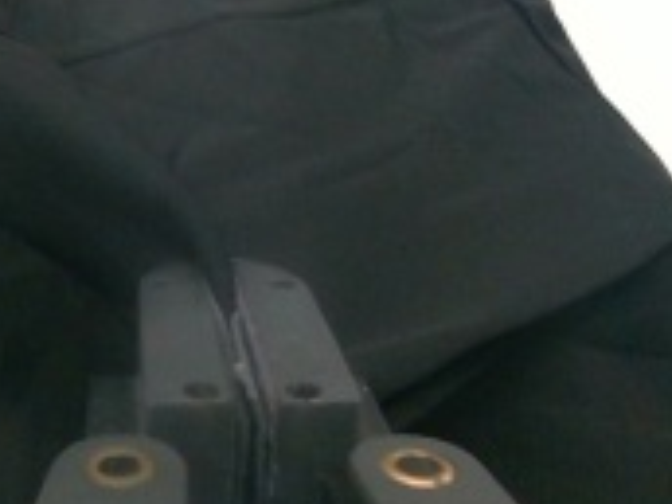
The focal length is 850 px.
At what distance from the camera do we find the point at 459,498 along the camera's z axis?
69mm

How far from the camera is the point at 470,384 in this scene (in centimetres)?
17.5

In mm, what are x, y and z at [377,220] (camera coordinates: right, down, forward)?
(8, -7, 196)

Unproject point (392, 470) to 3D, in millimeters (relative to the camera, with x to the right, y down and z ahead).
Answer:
(4, 18, 72)

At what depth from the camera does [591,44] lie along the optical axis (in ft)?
0.870

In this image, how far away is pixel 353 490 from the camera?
0.071 metres

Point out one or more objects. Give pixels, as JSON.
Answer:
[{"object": "cloth", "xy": [291, 25]}]

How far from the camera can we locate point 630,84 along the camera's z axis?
0.841ft

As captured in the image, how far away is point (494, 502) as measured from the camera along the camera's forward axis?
0.227 feet

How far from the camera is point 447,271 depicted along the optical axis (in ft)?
0.623

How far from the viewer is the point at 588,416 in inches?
6.90
